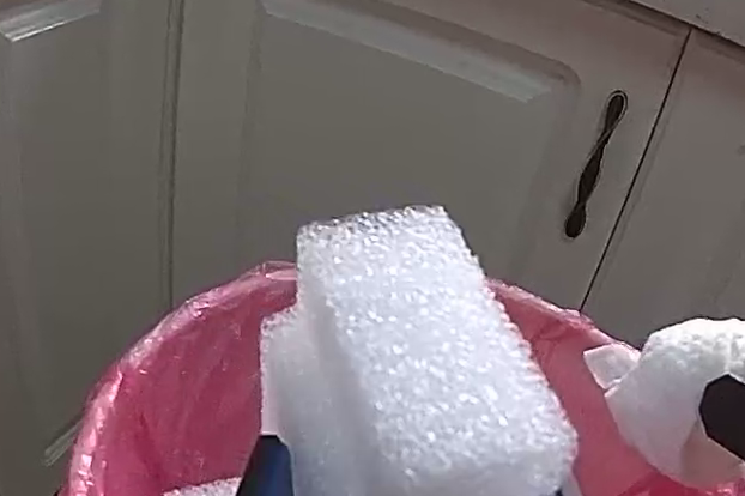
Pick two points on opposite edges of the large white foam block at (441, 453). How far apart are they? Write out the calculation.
True span ≈ 4.3 cm
Edges: (291, 451), (574, 455)
Span in pixels = √((574 − 291)² + (455 − 451)²) = 283 px
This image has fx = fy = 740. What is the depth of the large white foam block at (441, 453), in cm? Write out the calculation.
Distance from the camera = focal length × true span ÷ span in pixels = 740 × 4.3 ÷ 283 = 11.2 cm
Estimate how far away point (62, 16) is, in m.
0.53
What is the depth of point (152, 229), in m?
0.78
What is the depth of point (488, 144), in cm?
58.6
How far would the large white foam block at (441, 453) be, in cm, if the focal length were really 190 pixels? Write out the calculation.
Distance from the camera = focal length × true span ÷ span in pixels = 190 × 4.3 ÷ 283 = 2.9 cm
